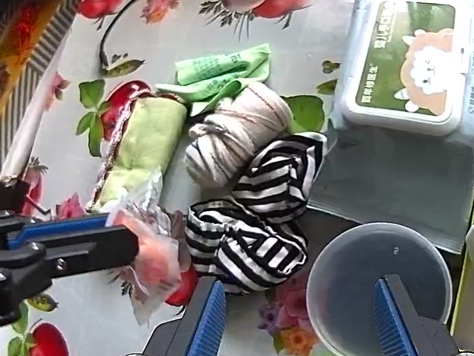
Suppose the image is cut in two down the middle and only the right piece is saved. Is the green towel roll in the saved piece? No
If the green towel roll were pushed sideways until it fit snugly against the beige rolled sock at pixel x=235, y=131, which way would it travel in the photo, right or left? Right
